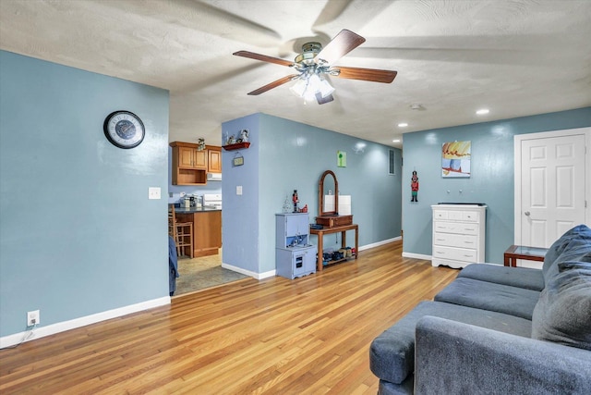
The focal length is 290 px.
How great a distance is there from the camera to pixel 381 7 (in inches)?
72.3

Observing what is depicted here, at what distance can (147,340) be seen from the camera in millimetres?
2453

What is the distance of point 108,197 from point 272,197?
84.0 inches

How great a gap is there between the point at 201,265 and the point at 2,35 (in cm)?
378

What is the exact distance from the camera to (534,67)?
2.73 metres

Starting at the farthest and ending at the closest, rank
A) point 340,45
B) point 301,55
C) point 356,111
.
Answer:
point 356,111
point 301,55
point 340,45

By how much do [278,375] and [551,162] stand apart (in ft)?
15.6

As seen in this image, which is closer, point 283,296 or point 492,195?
point 283,296

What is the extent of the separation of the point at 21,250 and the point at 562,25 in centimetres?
448

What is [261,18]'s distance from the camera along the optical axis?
1957 mm

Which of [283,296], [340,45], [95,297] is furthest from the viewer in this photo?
[283,296]

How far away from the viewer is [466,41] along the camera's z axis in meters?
2.24

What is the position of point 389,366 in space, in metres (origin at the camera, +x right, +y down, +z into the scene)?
(0.42, 0.76, 1.32)

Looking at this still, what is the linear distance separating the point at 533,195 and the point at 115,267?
5593 mm

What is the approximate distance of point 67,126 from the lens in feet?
8.76

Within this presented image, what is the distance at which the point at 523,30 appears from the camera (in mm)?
2102

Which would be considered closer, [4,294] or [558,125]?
[4,294]

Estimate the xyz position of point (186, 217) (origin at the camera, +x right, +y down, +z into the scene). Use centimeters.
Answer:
(-217, 40, 580)

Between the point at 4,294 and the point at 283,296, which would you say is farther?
the point at 283,296

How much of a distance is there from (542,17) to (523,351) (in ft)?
6.99

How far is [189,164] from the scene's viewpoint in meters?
7.02

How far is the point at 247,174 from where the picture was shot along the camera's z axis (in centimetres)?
437

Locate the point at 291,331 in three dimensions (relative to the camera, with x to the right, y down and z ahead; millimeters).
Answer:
(-37, 1195, 2609)
